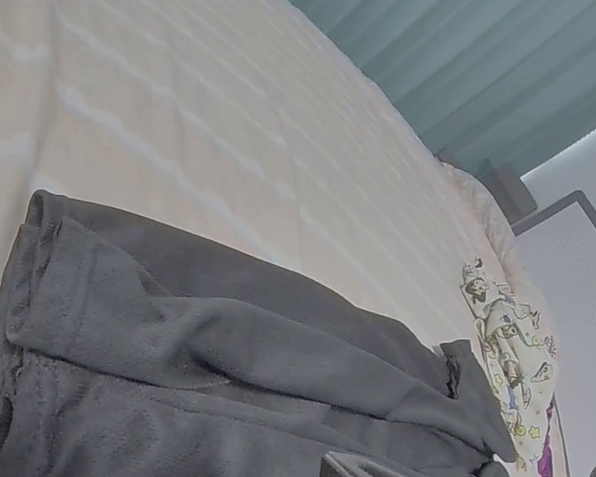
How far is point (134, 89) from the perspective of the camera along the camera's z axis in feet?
0.829

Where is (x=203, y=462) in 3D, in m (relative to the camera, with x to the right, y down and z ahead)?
(-0.031, 0.087, 0.132)

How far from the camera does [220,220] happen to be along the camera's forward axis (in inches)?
9.83

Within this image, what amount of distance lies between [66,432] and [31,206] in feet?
0.316

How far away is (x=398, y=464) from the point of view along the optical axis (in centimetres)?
25.7

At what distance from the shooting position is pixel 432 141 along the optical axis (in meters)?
1.926

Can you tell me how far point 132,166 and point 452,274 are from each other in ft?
2.097

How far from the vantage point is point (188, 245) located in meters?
0.190

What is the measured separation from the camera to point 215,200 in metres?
0.255

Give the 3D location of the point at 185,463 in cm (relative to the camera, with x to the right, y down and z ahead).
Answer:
(-3.7, 8.4, 12.6)

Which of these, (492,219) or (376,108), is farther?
(492,219)

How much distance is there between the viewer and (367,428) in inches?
9.38

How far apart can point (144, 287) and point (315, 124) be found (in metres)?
0.426

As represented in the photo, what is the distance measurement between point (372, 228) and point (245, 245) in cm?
25.3

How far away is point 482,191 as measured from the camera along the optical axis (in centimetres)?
153.5

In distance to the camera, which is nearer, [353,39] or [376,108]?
[376,108]

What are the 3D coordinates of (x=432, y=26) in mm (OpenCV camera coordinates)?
(607, -853, 1563)

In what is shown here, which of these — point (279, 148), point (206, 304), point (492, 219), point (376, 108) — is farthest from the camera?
point (492, 219)

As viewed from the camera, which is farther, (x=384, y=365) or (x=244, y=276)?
(x=384, y=365)

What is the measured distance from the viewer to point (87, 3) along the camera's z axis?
27.4 centimetres

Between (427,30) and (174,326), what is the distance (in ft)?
5.876

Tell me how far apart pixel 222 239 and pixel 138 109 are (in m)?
0.108

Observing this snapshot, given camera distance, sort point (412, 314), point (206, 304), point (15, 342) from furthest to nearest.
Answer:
point (412, 314), point (206, 304), point (15, 342)
